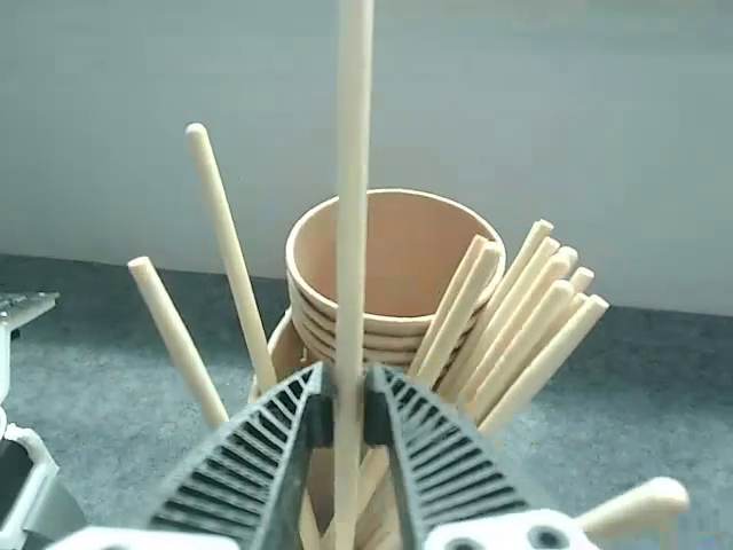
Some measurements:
Which is more close to camera, pixel column 459, row 68 or pixel column 260, row 155?

pixel column 459, row 68

Which is more close to camera, pixel column 268, row 76 or pixel column 265, row 185?

pixel column 268, row 76

Between pixel column 260, row 155 and pixel column 386, row 70, what's the distance? (in cm) Digits only.

11.8

depth from camera for pixel column 332, row 18
(in cm) Digits only.

31.4

what is distance of pixel column 386, row 70 to the camera
(in cm) Digits only.

33.1

What's the as-the-crow-flies distance from pixel column 459, row 68 to pixel column 542, row 134? (in cm) Digits only.

6.9

Tell me the distance from the viewpoint to pixel column 542, row 134. (in cm) Digits only.

33.9

How far would I have to move to get from pixel column 268, row 76 to pixel column 332, row 18 in a straight line? (in cm) Digits only.

6.1

